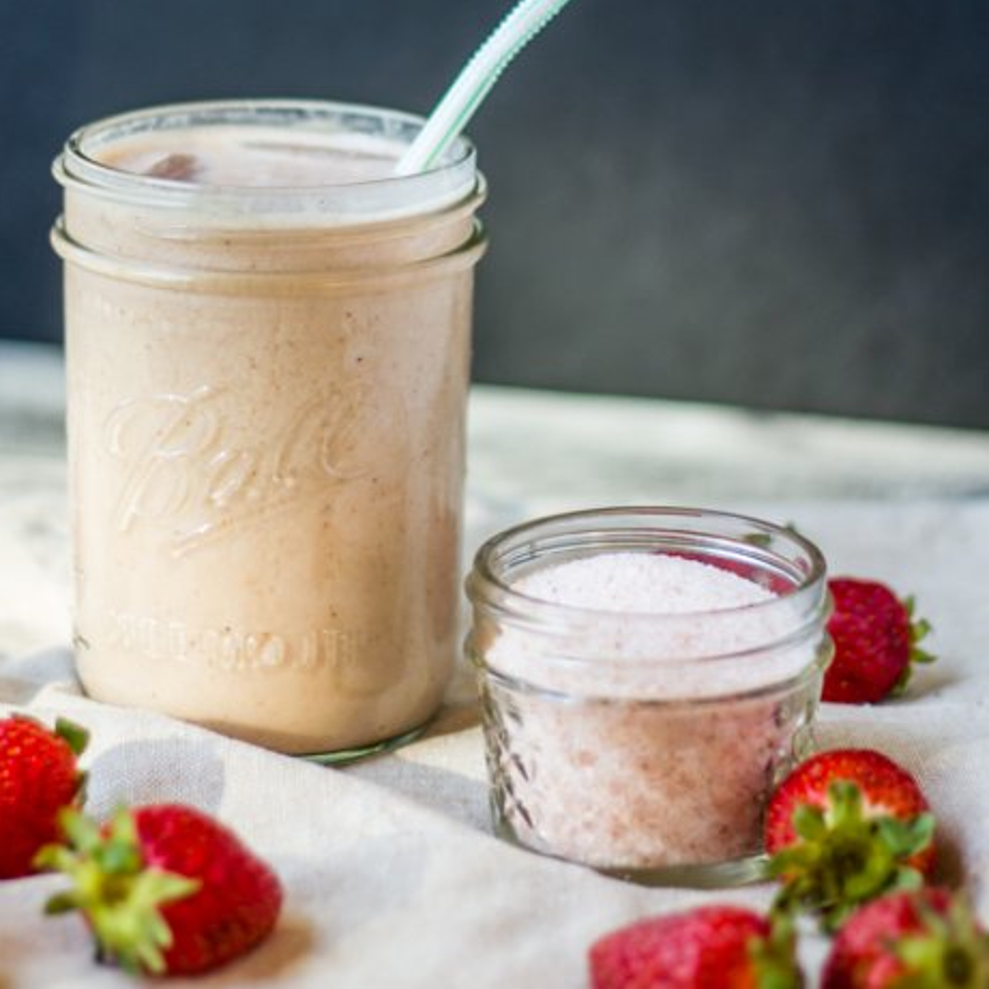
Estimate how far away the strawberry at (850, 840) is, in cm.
56.9
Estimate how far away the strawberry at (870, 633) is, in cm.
68.0
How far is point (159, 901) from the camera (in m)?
0.553
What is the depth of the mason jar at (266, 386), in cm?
64.0
